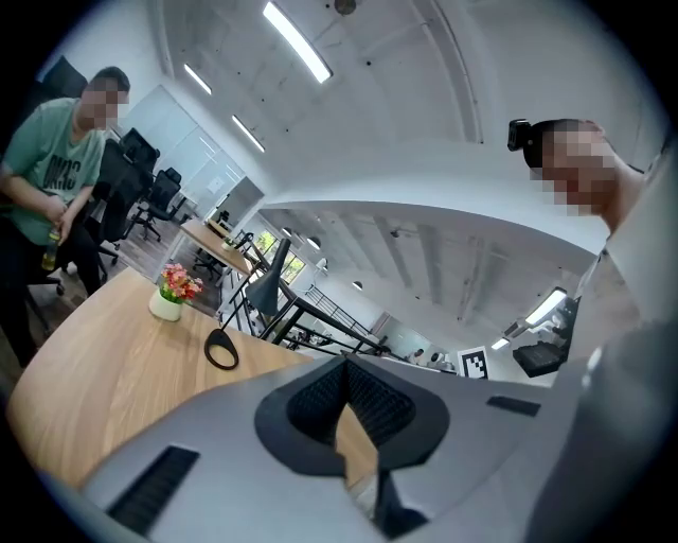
<question>Estimate how far from the lens the spot at (x=389, y=405) is.</question>
<answer>6 centimetres</answer>
<question>What distance separates the spot at (x=440, y=205) from the camera?</question>
<answer>100 centimetres</answer>
<question>Which would the camera see as farther away: the spot at (x=250, y=409) or the spot at (x=444, y=340)?</question>
<answer>The spot at (x=444, y=340)</answer>
